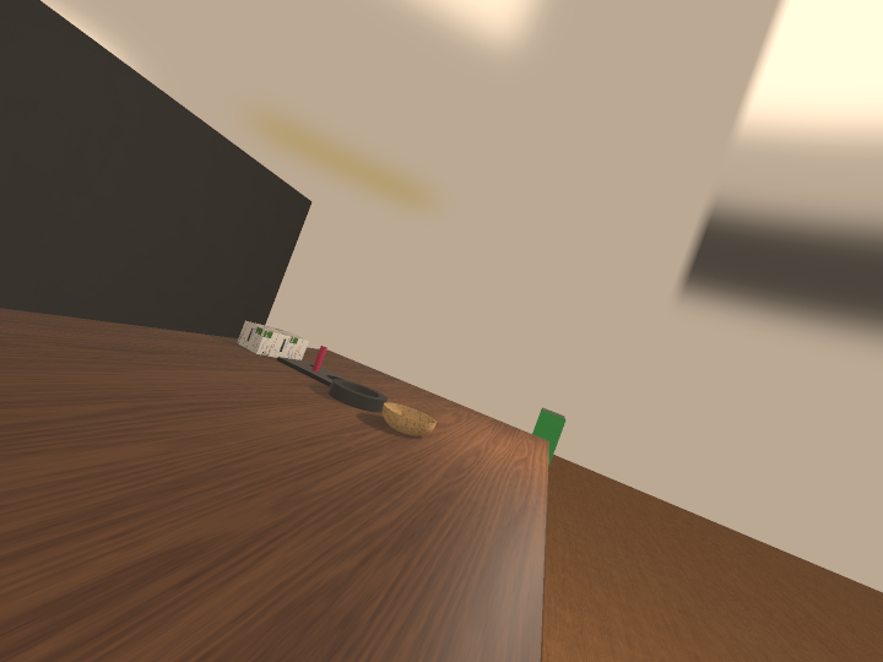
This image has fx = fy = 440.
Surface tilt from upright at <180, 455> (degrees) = 90 deg
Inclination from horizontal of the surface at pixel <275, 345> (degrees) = 90 deg
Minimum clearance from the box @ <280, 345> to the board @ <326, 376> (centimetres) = 1.5cm
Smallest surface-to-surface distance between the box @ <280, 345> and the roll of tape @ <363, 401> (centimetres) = 20.0cm
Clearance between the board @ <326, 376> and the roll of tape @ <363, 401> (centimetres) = 0.8cm
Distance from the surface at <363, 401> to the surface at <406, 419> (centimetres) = 11.2cm
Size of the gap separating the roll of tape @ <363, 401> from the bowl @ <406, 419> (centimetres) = 2.9cm
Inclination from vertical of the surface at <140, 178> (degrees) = 0 deg
